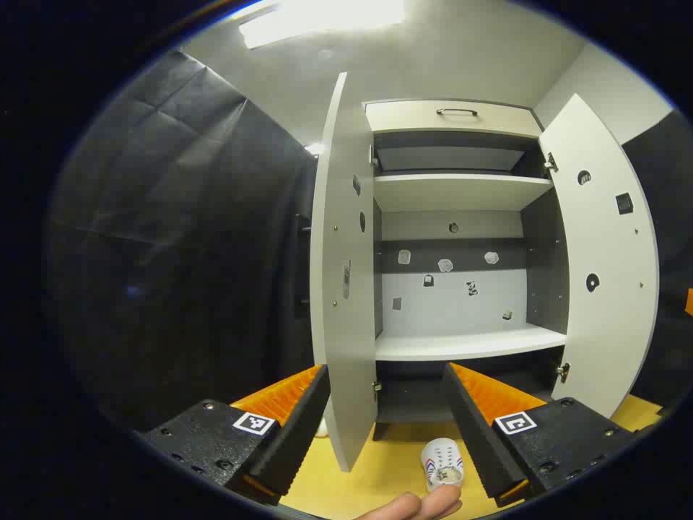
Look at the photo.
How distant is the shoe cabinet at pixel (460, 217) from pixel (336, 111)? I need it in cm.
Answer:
55.4 centimetres.
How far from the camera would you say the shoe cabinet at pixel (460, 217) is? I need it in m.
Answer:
0.647 metres.
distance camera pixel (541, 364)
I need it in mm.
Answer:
385 millimetres.
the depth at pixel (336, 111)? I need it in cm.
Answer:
24.4 centimetres.
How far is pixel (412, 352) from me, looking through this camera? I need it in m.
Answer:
0.435 metres.
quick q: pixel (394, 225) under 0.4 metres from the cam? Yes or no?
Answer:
No.
